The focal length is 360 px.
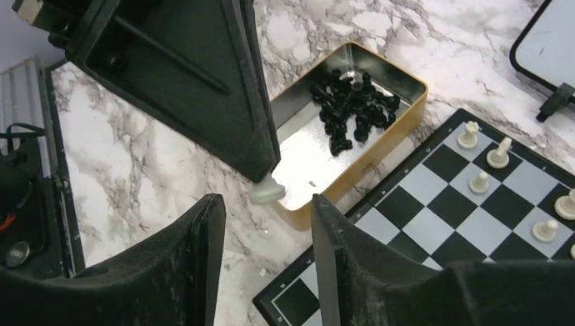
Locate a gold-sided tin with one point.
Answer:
[404, 112]

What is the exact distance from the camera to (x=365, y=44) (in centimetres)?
46.8

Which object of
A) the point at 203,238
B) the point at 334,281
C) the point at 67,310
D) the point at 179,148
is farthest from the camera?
the point at 179,148

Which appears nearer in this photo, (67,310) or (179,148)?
(67,310)

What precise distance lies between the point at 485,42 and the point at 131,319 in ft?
1.59

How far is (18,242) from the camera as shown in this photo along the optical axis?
1.395 ft

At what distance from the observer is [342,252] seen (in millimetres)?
85

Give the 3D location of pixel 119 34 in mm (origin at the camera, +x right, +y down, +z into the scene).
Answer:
(-62, -47, 131)

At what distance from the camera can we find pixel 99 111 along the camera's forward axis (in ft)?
1.70

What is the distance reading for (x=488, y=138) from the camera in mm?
353

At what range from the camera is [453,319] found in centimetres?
3.2

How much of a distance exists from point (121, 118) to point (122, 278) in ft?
1.60

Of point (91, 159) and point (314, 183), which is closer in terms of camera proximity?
point (314, 183)

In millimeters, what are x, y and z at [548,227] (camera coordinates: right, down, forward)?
(203, 50, 284)

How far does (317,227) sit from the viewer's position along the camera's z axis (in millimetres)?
114

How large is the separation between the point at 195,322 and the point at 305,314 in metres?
0.24

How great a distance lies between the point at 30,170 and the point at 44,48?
26.7 centimetres

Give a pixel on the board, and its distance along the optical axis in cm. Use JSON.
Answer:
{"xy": [427, 213], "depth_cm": 33.1}

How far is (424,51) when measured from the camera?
0.44m
